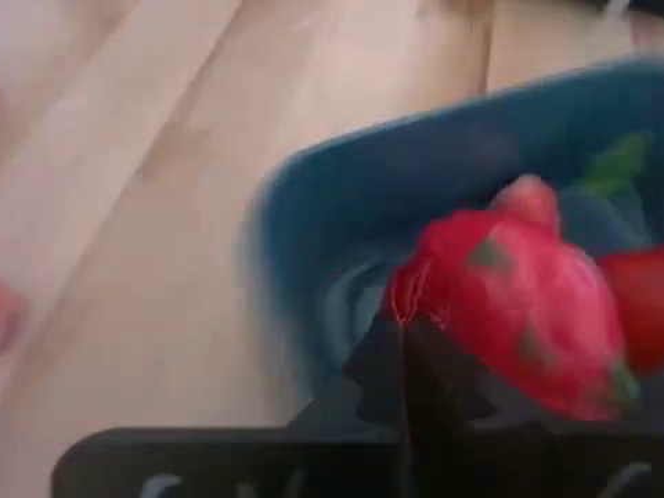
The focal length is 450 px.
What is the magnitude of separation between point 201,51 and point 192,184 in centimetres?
8.5

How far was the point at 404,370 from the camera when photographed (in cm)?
8.3

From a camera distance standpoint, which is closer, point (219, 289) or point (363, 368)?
point (363, 368)

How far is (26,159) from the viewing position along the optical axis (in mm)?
191

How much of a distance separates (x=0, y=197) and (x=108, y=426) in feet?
0.336

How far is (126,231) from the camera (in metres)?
0.180

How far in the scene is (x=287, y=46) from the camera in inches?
9.68

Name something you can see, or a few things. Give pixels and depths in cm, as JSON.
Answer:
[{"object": "red dragon fruit", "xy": [523, 317], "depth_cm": 9.7}, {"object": "strawberry", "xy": [661, 296], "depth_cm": 11.6}]

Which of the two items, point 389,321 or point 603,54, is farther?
point 603,54

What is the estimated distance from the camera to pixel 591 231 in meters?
0.154

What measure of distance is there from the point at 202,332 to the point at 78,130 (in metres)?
0.110

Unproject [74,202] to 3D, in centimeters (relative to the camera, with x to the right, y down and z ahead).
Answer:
(-10.2, -1.8, 18.4)

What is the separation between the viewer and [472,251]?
10.6cm

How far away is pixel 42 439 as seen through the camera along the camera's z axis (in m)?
0.142

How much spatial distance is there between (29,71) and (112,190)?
0.266 feet

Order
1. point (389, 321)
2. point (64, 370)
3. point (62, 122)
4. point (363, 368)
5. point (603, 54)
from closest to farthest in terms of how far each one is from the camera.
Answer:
point (363, 368) < point (389, 321) < point (64, 370) < point (62, 122) < point (603, 54)

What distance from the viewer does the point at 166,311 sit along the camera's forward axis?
6.51 inches

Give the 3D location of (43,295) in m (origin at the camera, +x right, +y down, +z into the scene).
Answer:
(-0.101, 0.016, 0.164)
